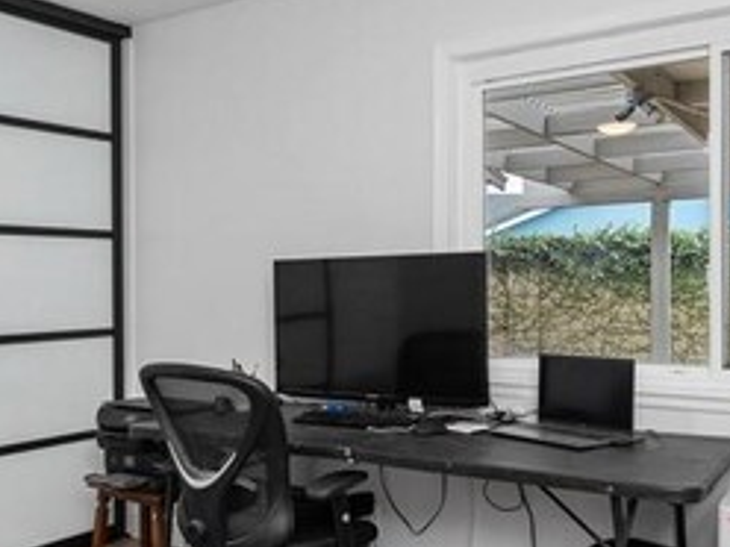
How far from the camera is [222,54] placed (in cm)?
401

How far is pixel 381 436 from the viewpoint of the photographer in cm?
278

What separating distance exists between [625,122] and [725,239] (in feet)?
1.94

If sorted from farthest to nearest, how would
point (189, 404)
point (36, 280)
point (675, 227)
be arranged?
point (36, 280) → point (675, 227) → point (189, 404)

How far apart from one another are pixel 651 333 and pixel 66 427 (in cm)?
267

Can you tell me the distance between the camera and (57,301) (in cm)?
401

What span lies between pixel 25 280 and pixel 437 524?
7.01 feet

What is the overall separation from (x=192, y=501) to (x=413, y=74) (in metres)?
1.85

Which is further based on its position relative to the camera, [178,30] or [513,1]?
[178,30]

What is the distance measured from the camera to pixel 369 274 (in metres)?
3.20

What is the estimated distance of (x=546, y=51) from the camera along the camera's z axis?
3.21m

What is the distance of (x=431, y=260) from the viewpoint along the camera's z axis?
3054 mm

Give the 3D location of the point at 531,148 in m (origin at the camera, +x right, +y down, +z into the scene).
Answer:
(0.66, -0.50, 3.46)

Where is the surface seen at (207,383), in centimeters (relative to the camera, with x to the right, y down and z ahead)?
(-47, 32, 248)

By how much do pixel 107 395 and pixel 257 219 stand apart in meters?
1.24

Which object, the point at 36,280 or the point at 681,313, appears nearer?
the point at 681,313

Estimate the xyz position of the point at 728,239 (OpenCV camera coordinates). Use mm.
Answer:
(1214, -113, 2938)

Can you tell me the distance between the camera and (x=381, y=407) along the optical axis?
10.6 feet

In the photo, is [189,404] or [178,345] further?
[178,345]

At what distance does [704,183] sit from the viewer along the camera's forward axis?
117 inches

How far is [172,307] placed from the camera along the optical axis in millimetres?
4181

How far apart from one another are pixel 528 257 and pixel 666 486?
4.60 ft

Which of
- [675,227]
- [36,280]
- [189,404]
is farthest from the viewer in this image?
[36,280]
